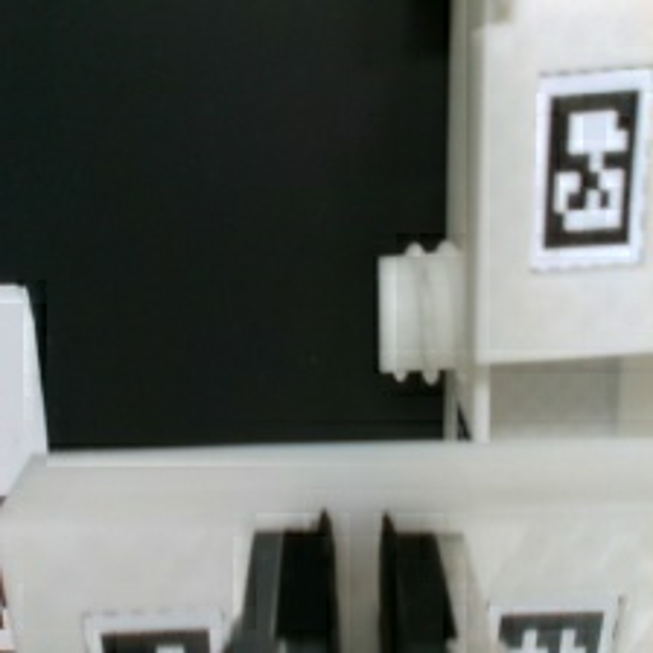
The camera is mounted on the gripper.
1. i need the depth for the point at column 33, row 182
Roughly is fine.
17 centimeters
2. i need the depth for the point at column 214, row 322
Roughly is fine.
18 centimeters
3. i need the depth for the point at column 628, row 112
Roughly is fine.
11 centimeters
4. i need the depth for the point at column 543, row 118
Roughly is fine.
11 centimeters
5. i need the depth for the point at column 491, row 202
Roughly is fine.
11 centimeters
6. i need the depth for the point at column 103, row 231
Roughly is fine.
17 centimeters
